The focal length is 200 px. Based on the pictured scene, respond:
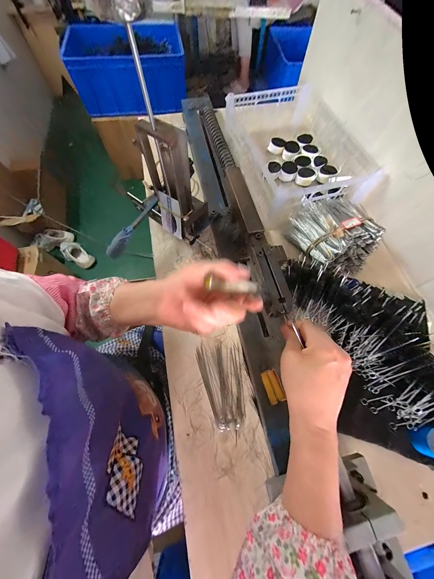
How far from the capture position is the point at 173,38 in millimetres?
1076

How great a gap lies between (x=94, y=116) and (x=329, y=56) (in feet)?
4.364

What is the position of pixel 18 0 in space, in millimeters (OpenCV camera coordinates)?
(-1441, -2093, 1450)

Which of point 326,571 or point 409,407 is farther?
point 409,407

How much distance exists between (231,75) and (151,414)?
2.513 m

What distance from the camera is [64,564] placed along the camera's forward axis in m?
0.129

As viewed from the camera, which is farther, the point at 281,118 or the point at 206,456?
the point at 281,118

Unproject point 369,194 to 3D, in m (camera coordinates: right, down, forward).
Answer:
(0.404, -0.253, 0.531)

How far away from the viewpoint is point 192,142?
65.0 centimetres

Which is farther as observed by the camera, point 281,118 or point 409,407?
point 281,118

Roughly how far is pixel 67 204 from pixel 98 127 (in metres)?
0.508

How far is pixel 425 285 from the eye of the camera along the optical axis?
45.3cm

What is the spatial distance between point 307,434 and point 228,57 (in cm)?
260.1

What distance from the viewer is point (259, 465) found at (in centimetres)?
35.0

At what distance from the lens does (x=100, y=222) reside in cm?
130.3

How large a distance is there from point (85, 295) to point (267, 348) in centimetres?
32.0

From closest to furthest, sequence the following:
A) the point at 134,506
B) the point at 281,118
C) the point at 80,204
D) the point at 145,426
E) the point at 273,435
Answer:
the point at 134,506
the point at 145,426
the point at 273,435
the point at 281,118
the point at 80,204

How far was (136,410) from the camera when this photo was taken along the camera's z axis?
0.270m

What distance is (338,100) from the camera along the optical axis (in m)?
0.566

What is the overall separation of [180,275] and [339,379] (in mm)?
205

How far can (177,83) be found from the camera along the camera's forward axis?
112.4 cm

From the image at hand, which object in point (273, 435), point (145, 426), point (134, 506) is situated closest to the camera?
point (134, 506)

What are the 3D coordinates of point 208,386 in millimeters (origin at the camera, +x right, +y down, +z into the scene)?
(-16, 193, 397)
